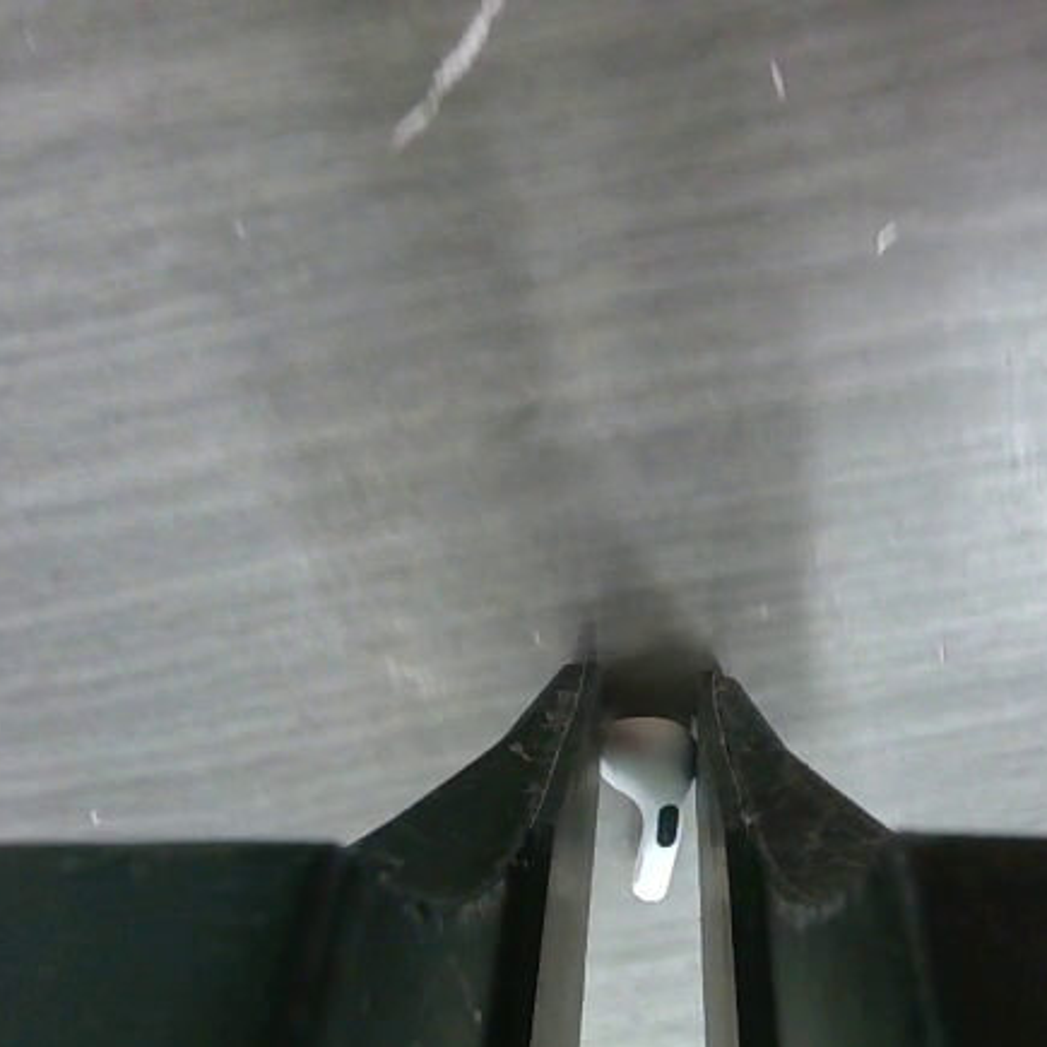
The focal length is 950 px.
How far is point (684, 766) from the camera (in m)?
0.153
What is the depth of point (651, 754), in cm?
15.1
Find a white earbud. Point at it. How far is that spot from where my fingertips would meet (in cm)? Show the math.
Where the fingertips would meet: at (641, 688), depth ≈ 14.9 cm
White earbud: at (651, 797), depth ≈ 15.3 cm
Ahead = object depth − fingertip depth = 15.3 − 14.9 = 0.4 cm
Right of the fingertips ≈ 0.2 cm
Down from the fingertips ≈ 1.8 cm
Straight-line distance = √(ahead² + right² + down²) = √(0.4² + 0.2² + 1.8²) = 1.9 cm
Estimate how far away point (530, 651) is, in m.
0.149
